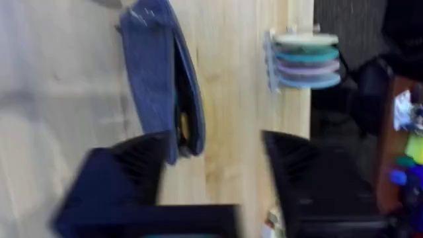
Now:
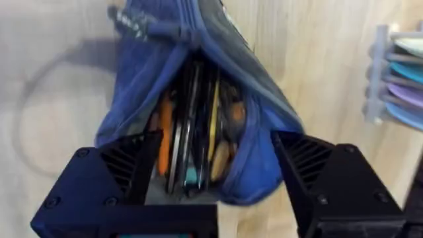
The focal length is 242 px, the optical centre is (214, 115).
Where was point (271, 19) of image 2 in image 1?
[203, 31]
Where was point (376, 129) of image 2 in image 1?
[278, 96]
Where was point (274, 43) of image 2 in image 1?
[207, 45]
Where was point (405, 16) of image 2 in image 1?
[278, 26]
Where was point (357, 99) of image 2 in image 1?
[263, 78]
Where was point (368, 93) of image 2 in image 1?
[268, 74]
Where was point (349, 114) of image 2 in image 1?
[261, 88]
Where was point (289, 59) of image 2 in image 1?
[218, 55]
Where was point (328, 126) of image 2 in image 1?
[250, 97]
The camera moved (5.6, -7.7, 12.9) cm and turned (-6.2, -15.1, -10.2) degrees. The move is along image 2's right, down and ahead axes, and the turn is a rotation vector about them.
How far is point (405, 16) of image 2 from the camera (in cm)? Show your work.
Match in image 1: (278, 26)
Lens distortion: small
Without the rotation = (278, 26) rotated by (6.2, 15.1, 10.2) degrees = (379, 3)
Parallax in x = 379 - 405 = -26 px
Pixels from centre = 379 - 214 = 165 px
Depth = (focal length × move right - pixels from centre × move ahead) / parallax = (242 × 5.6 - 165 × 12.9) / (-26) = (1355.2 - 2128.5) / (-26) = -773.3 / (-26) = 29.7 cm
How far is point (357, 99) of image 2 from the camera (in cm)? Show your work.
Match in image 1: (263, 78)
Lens distortion: small
Without the rotation = (263, 78) rotated by (6.2, 15.1, 10.2) degrees = (346, 62)
Parallax in y = 62 - 99 = -37 px
Pixels from centre = 62 - 115 = -53 px
Depth = (focal length × move down - pixels from centre × move ahead) / parallax = (242 × (-7.7) - (-53) × 12.9) / (-37) = (-1863.4 - (-683.7)) / (-37) = -1179.7 / (-37) = 31.9 cm
